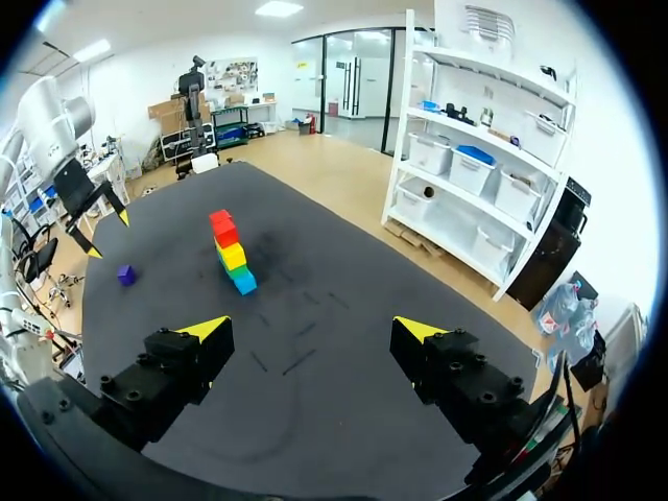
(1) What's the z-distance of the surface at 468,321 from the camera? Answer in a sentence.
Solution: The surface at 468,321 appears at a camera distance of 0.32 m.
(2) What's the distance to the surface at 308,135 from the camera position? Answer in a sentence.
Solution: The surface at 308,135 is at a depth of 4.07 m.
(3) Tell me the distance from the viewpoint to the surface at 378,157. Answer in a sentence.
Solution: The distance from the camera to the surface at 378,157 comes out to 3.19 m.
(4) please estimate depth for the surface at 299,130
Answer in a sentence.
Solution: The camera sees the surface at 299,130 at a depth of 4.18 m.
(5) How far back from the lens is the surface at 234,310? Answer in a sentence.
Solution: The surface at 234,310 is at a depth of 0.33 m.
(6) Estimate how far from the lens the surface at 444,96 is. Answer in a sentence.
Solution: The surface at 444,96 appears at a camera distance of 1.26 m.
